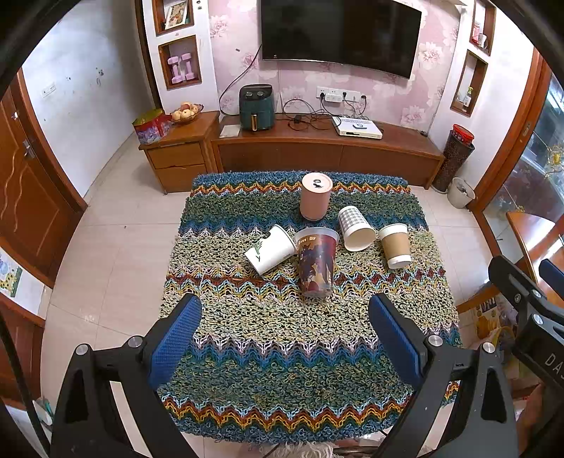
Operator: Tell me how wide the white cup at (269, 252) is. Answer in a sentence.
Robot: The physical width of the white cup at (269, 252) comes out to 59 mm.
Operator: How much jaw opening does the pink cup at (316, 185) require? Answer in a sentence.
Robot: To grasp the pink cup at (316, 185), the gripper must open about 61 mm.
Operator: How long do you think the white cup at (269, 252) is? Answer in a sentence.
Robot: The estimate for the length of the white cup at (269, 252) is 88 mm.
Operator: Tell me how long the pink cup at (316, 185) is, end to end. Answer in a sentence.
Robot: The estimate for the length of the pink cup at (316, 185) is 110 mm.
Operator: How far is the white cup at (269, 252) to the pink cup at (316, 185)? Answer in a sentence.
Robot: Measured in 3D, the distance from the white cup at (269, 252) to the pink cup at (316, 185) is 170 mm.
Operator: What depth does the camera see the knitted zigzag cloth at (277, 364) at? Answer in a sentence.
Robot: The distance between the lens and the knitted zigzag cloth at (277, 364) is 334 mm.
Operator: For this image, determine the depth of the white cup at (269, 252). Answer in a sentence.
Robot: Looking through the camera, the white cup at (269, 252) is about 399 mm away.
